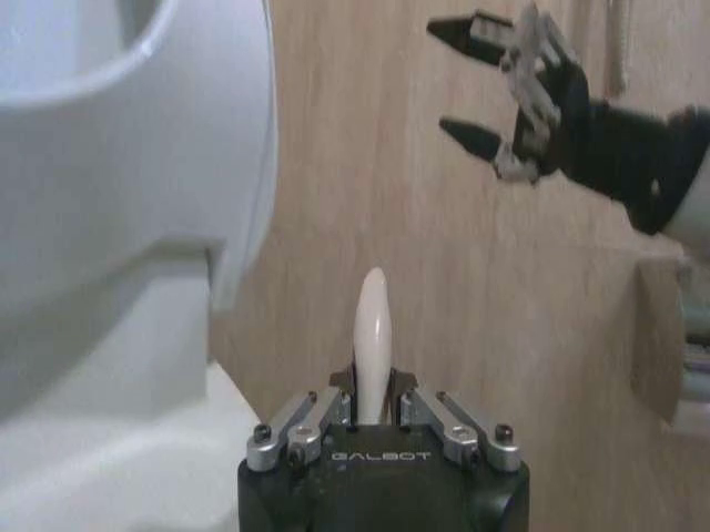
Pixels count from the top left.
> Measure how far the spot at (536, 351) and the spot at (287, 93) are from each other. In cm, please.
Approx. 47.6 centimetres.
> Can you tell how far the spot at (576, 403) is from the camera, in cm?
Approx. 45.7 centimetres.
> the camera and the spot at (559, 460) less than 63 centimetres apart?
Yes.
